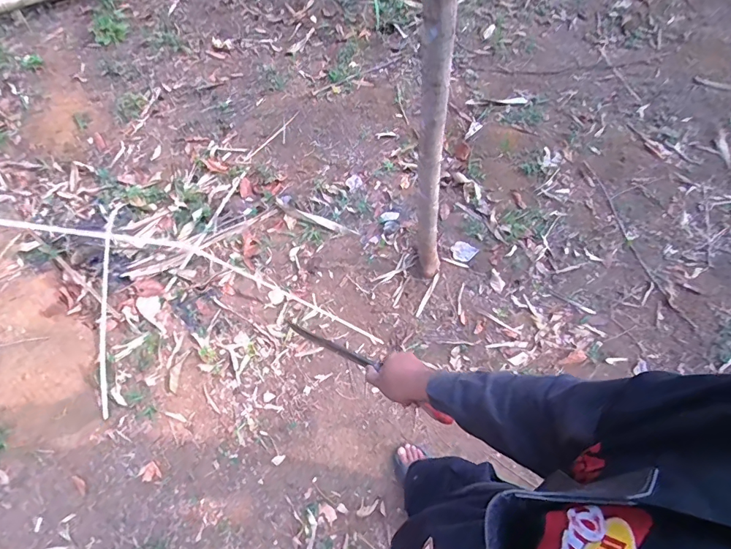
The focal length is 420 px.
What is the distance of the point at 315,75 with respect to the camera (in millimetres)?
2083

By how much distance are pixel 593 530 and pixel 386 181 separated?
169.2 centimetres

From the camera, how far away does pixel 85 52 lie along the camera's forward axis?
216.1cm

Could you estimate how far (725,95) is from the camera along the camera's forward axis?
5.174 feet

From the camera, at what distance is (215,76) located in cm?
211.4

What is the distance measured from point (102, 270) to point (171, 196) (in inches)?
15.82

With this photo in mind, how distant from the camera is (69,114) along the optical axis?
197.5 centimetres

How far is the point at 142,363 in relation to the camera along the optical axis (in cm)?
148.3

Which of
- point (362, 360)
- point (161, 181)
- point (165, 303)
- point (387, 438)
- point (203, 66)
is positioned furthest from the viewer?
point (203, 66)

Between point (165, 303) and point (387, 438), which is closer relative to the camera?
point (387, 438)

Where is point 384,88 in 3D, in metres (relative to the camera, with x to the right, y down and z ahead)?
(0.094, -0.896, 2.030)

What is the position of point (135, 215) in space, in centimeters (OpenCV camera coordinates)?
(-95.3, -24.4, 173.9)

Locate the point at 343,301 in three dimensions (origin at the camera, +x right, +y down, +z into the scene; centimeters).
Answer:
(-8.2, 10.1, 159.0)

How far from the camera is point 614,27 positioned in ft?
6.825

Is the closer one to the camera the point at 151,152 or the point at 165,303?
the point at 165,303

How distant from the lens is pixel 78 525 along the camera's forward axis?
4.205 feet

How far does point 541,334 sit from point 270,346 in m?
0.962

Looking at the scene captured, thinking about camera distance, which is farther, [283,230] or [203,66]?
[203,66]

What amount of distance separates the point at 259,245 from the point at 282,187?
285 mm

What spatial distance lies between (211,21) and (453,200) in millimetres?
1663

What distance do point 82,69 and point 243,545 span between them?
229.0 centimetres

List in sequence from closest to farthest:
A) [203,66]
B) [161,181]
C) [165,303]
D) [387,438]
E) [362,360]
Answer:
[362,360], [387,438], [165,303], [161,181], [203,66]

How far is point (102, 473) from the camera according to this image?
1.342m
